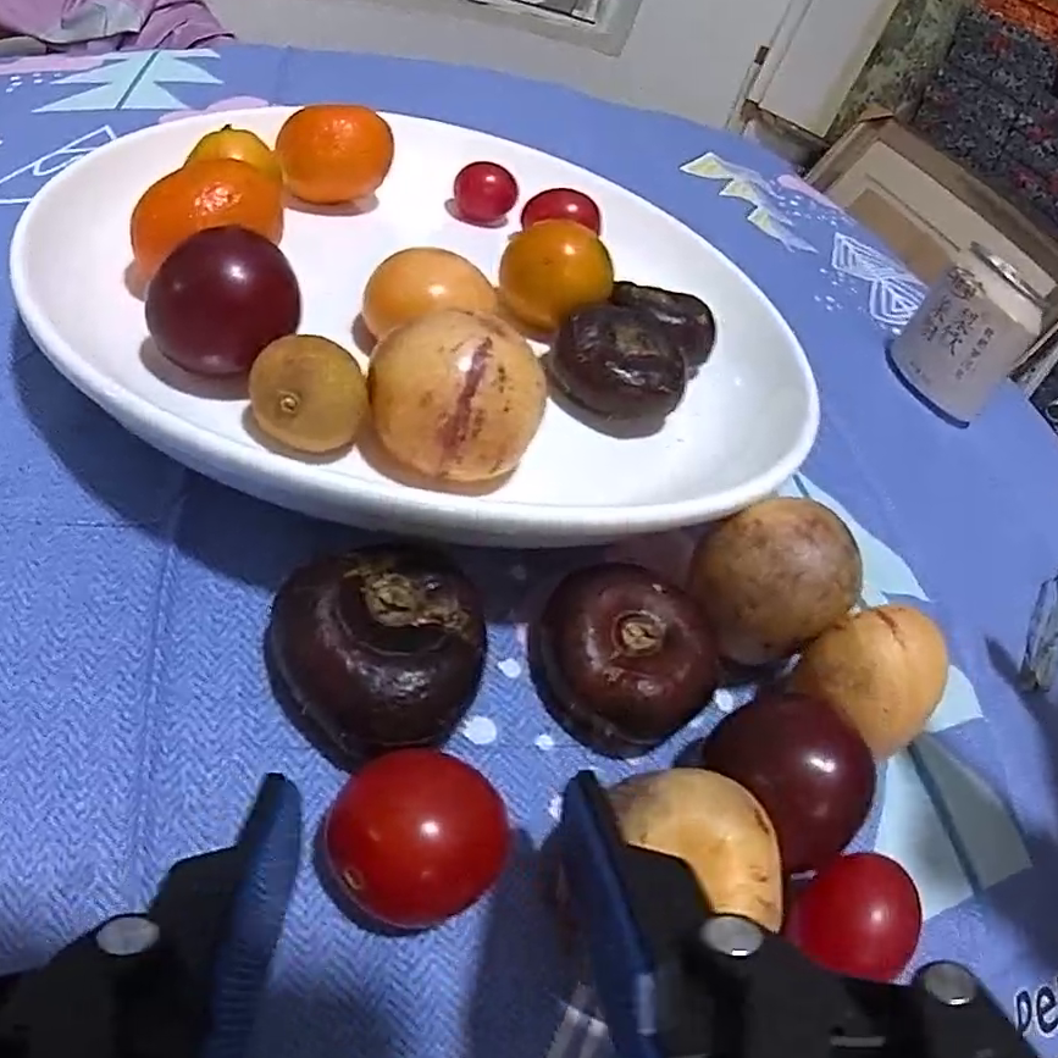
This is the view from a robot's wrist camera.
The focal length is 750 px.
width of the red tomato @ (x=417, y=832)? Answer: 2.9 cm
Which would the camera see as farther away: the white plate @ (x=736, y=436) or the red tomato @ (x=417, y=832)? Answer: the white plate
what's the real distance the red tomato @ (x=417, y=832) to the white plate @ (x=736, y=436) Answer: 16.4 cm
